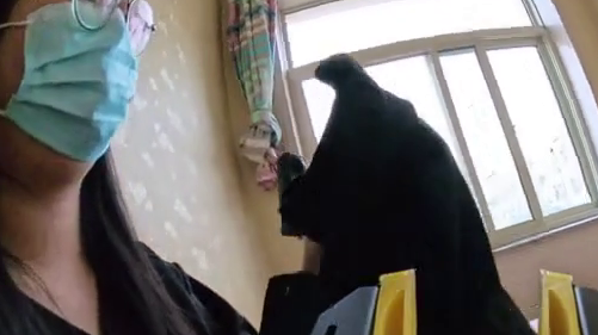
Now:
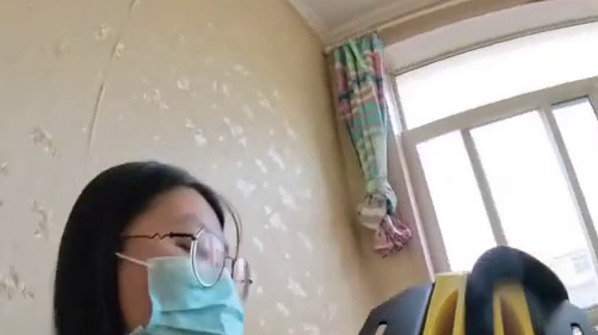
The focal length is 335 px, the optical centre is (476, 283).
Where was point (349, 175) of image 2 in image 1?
[231, 107]
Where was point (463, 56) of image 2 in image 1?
[358, 2]
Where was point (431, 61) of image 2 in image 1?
[326, 4]
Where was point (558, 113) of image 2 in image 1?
[443, 60]
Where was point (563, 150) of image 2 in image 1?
[446, 93]
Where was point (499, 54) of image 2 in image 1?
[393, 2]
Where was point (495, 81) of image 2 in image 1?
[387, 27]
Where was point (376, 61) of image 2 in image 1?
out of view
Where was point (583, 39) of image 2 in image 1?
out of view
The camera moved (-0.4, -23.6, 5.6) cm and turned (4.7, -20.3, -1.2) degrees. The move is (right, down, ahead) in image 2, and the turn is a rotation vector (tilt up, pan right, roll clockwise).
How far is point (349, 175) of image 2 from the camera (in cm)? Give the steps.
Same point in image 1: (231, 107)
Lens distortion: too large to triangulate
Estimated depth ≈ 189.0 cm
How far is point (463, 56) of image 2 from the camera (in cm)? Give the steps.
Same point in image 1: (358, 2)
Lens distortion: too large to triangulate
Estimated depth ≈ 208.5 cm
